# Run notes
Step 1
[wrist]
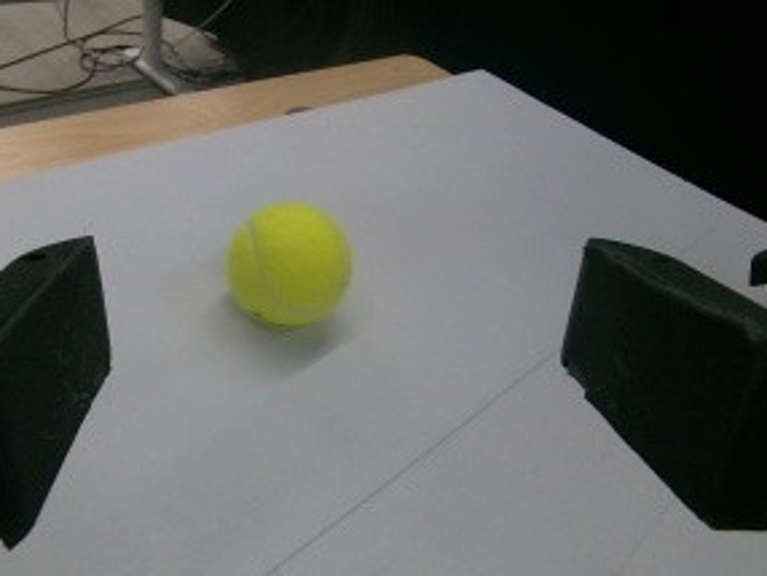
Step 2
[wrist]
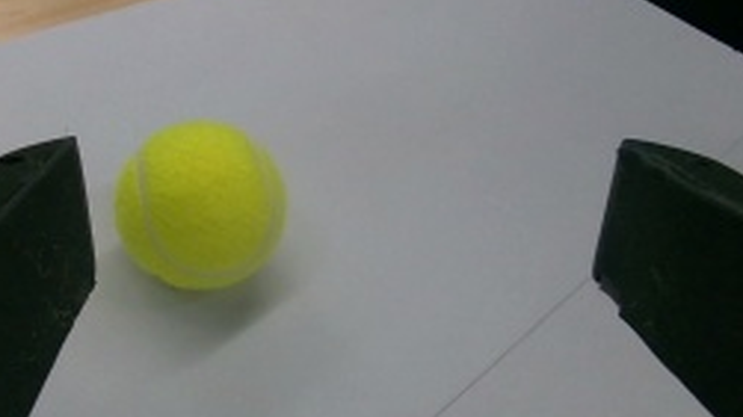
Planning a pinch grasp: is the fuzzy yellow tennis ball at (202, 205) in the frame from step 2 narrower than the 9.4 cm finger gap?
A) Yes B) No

A

